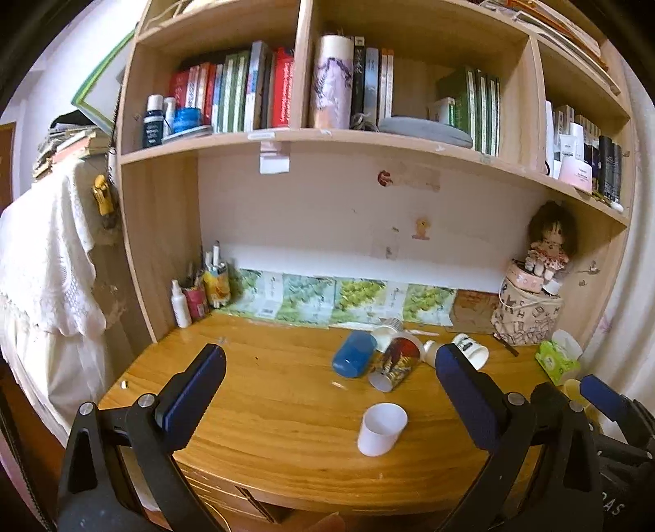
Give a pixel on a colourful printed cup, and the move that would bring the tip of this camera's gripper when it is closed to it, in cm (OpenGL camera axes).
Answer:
(394, 362), offset (12.9, -14.0, -32.9)

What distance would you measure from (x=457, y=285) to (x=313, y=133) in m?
0.596

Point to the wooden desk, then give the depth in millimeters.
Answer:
(266,393), 446 millimeters

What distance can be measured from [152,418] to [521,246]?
85.9 centimetres

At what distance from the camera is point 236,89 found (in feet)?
1.285

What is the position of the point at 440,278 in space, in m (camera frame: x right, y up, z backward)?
(0.327, -0.016, -0.682)

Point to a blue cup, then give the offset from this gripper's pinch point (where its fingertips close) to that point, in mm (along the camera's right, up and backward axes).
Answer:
(353, 359), offset (50, -139, -357)

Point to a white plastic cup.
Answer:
[381, 429]

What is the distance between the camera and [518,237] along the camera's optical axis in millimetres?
595

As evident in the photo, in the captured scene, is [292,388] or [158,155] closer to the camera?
[158,155]

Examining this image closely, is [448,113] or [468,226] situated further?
[468,226]

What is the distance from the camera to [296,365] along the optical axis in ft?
1.729

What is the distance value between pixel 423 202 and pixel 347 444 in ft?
1.897

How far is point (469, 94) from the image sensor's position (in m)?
0.351

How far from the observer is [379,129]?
1.138 feet

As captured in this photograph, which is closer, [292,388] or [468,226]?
[292,388]

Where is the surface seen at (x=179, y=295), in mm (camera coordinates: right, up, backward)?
(-387, -57, -575)

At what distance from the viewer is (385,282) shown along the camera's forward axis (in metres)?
0.709

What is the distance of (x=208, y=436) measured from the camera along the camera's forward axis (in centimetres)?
33.0

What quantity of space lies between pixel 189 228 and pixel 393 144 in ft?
1.958

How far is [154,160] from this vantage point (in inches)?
17.40
